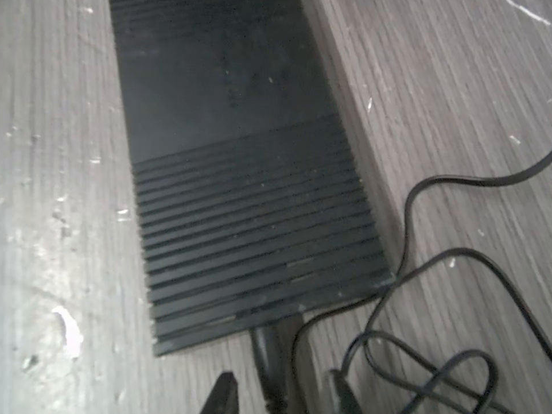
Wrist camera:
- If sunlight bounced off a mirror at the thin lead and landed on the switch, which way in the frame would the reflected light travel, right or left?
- Left
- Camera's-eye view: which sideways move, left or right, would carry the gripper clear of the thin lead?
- Left
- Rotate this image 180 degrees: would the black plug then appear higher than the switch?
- Yes
